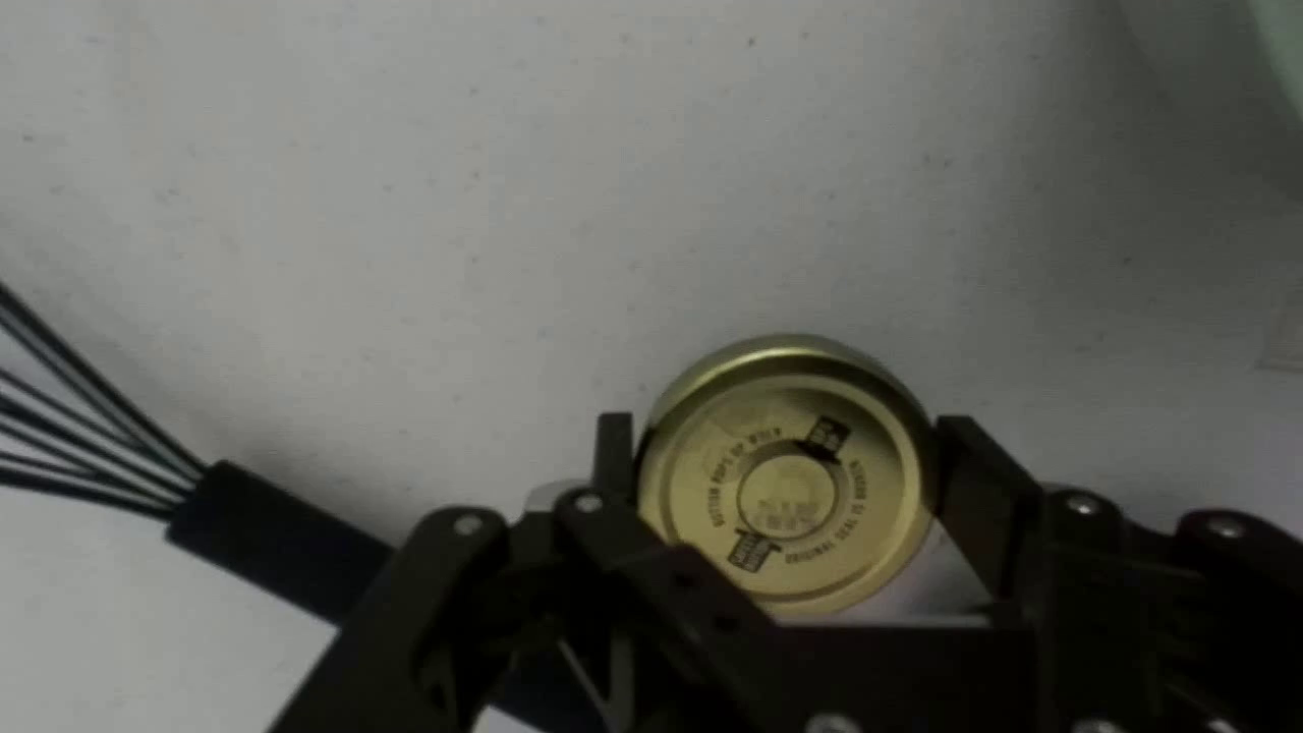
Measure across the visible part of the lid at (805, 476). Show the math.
Physical span ≈ 6.8 cm
Edges: (674, 382), (914, 554)
Apparent span = √((914 − 674)² + (554 − 382)²) = 295 px
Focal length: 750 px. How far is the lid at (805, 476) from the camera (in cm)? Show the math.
Distance = focal length × physical span ÷ apparent span = 750 × 6.8 ÷ 295 = 17.3 cm
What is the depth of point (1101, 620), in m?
0.088
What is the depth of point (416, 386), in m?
0.180
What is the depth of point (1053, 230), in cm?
16.4
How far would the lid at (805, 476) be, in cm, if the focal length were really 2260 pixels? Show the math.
Distance = focal length × physical span ÷ apparent span = 2260 × 6.8 ÷ 295 = 52.1 cm
